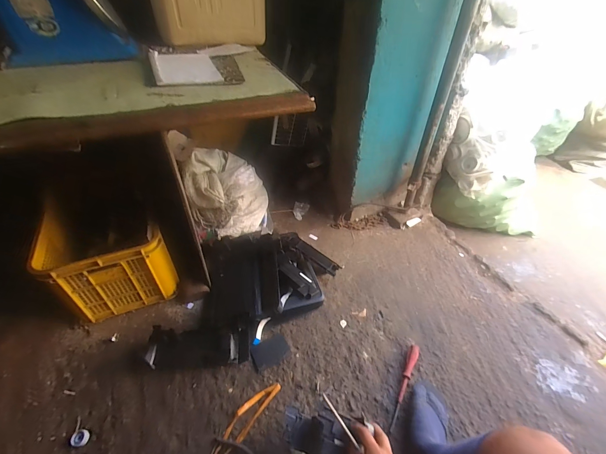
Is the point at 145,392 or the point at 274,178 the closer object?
the point at 145,392

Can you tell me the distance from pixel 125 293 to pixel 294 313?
23.14 inches

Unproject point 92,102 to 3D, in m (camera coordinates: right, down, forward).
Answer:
(-0.434, -0.256, 0.613)

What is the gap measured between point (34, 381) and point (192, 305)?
49.6 cm

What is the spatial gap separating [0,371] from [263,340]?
83.5 centimetres

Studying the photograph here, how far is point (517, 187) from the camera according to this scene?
4.933 feet

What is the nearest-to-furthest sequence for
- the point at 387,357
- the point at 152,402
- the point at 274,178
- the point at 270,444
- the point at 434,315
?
the point at 270,444 < the point at 152,402 < the point at 387,357 < the point at 434,315 < the point at 274,178

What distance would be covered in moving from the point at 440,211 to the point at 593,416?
0.955m

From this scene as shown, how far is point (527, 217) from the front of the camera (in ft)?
5.322

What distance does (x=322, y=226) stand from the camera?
1428 mm

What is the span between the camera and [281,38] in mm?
1154

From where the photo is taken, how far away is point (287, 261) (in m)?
1.195

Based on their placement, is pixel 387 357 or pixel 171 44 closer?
pixel 171 44

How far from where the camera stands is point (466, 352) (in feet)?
3.306

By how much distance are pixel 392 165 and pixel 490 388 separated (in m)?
0.896

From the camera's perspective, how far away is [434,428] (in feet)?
2.603

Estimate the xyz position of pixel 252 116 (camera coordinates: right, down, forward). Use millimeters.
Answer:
(-118, -259, 696)

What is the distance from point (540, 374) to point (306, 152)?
123.8cm

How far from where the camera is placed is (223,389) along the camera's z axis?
0.915 metres

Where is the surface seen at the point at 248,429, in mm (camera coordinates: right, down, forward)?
(-153, 574, 844)

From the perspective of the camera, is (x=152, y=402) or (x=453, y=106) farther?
(x=453, y=106)

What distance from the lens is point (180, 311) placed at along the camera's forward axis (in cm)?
110.2

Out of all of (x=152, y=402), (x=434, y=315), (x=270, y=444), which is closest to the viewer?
(x=270, y=444)
